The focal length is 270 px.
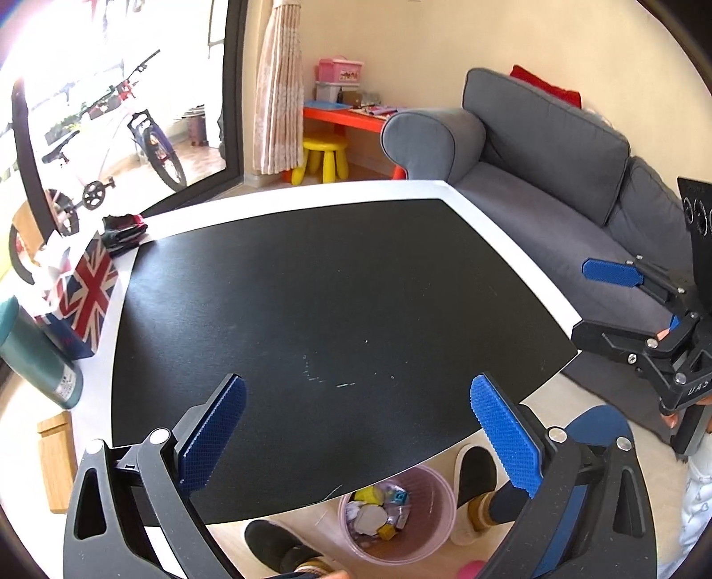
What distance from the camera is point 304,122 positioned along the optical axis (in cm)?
126.5

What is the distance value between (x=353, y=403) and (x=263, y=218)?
0.35 m

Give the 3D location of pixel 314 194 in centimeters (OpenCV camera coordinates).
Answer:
(-9.1, -21.7, 51.6)

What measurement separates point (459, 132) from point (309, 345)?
70.6 centimetres

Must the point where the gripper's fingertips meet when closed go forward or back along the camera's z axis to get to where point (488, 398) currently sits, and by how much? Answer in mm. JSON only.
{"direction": "back", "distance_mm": 38}

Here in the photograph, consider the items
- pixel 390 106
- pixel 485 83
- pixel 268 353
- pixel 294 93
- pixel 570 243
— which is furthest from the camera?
pixel 390 106

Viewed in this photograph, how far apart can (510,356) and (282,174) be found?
151.3 cm

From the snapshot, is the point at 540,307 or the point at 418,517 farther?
the point at 418,517

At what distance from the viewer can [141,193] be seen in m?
1.10

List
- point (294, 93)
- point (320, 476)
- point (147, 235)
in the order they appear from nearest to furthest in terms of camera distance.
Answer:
point (320, 476)
point (147, 235)
point (294, 93)

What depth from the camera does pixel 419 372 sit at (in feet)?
0.95

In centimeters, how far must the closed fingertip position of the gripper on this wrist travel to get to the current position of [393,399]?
15.1

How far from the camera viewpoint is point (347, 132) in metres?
1.48

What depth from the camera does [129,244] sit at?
1.144 ft

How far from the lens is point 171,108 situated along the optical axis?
0.98 metres

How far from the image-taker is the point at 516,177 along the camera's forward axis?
916 millimetres

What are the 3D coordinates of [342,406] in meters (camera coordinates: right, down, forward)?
(-0.017, 0.101, 0.253)

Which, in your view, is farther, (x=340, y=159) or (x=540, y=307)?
(x=340, y=159)

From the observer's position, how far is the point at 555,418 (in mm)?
707

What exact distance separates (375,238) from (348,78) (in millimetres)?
1362

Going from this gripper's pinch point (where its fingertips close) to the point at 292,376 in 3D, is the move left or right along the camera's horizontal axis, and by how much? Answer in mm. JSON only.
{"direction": "left", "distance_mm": 69}

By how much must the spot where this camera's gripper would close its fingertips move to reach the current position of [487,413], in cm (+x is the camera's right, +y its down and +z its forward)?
(5.0, 0.8, -3.8)

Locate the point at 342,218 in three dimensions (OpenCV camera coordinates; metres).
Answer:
(-0.031, -0.148, 0.468)

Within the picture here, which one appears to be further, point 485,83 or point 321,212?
point 485,83

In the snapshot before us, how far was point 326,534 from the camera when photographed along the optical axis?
1.507 feet

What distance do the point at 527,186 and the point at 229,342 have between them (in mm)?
1127

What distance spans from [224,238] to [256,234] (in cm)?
5.5
